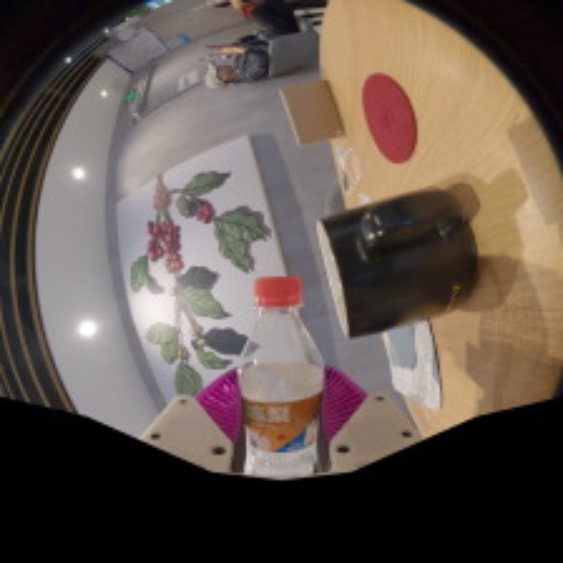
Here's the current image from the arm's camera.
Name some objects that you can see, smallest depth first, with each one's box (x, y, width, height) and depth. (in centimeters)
1. black mug: [317, 189, 161, 148], 9.2 cm
2. coffee plant painting: [118, 138, 169, 262], 126.7 cm

